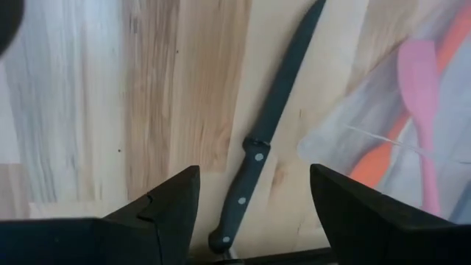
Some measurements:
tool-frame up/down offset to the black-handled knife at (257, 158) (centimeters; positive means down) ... 2.4
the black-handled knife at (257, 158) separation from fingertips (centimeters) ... 7.3
